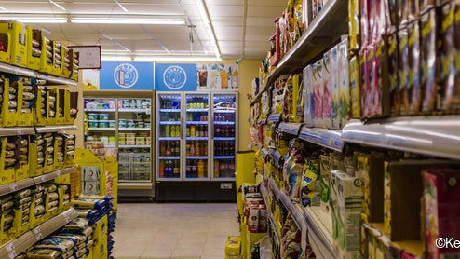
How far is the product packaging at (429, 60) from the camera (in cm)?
78.7
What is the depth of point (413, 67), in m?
0.845
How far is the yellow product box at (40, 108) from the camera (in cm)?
328.5
